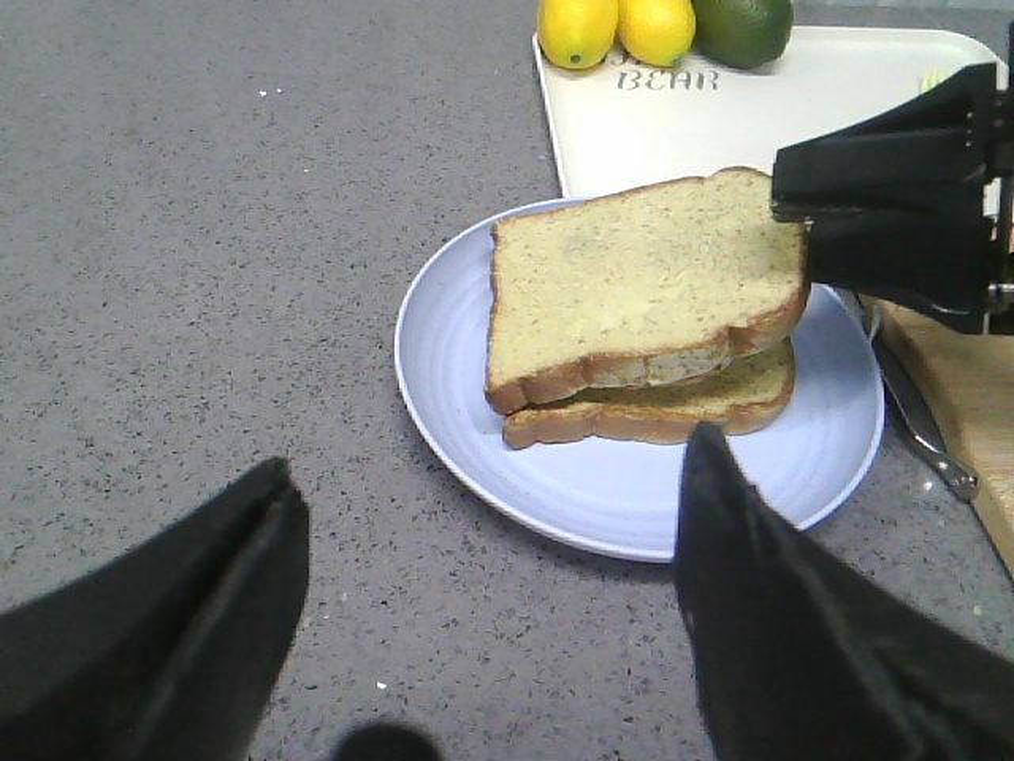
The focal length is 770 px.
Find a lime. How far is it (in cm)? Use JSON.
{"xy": [740, 26], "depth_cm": 57.8}
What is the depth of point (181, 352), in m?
0.386
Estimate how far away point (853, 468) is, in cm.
32.6
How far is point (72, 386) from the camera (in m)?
0.368
